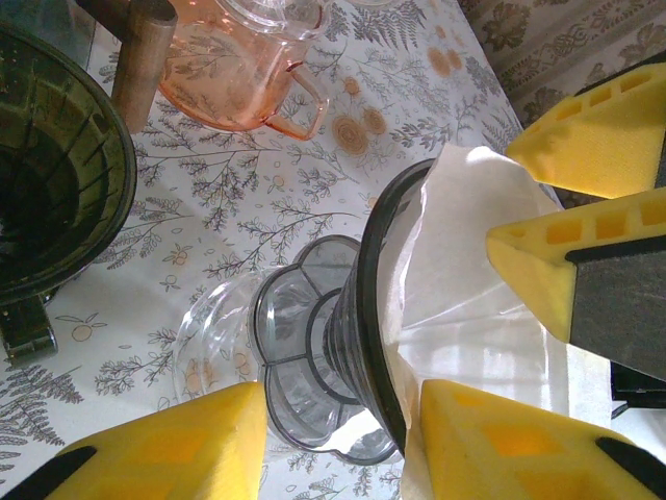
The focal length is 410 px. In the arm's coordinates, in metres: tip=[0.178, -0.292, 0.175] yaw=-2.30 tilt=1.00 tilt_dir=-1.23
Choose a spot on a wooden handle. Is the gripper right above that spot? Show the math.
Wooden handle: pixel (142, 23)
Where the gripper would land: (344, 399)
Offset right in the picture ≈ -0.054 m
Offset up in the picture ≈ 0.152 m
Picture right, in the arm's axes = (cos(yaw), sin(yaw)) = (cos(-2.30), sin(-2.30)) = (-0.666, -0.746)
Picture up, in the arm's axes = (-sin(yaw), cos(yaw)) = (0.746, -0.666)
Move = offset right * picture right + offset up * picture up = -0.054 * (-0.666, -0.746) + 0.152 * (0.746, -0.666) = (0.149, -0.061) m
Goal = tip + move = (0.178, -0.292) + (0.149, -0.061) = (0.327, -0.353) m
Distance to move = sqrt(0.149^2 + (-0.061)^2) = 0.161 m
Lined up (within 0.02 m)? 0.161 >= 0.02, so no
